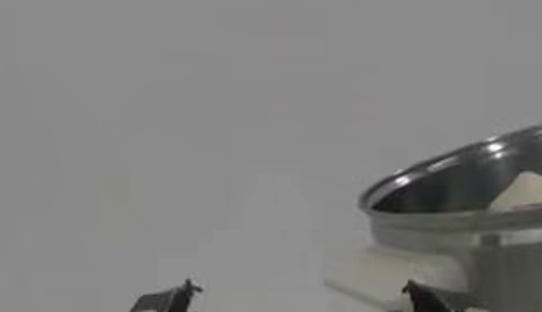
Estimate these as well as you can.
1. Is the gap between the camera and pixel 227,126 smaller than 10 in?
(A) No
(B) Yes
(A)
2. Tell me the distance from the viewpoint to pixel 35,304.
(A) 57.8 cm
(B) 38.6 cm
(A)
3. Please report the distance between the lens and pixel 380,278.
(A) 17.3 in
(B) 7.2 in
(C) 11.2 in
(C)
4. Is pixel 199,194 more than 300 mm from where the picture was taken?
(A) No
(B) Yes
(B)
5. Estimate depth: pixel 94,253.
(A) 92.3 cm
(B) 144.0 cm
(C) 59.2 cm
(C)
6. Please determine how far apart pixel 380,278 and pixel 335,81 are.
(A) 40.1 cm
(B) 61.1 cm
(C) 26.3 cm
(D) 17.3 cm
(A)
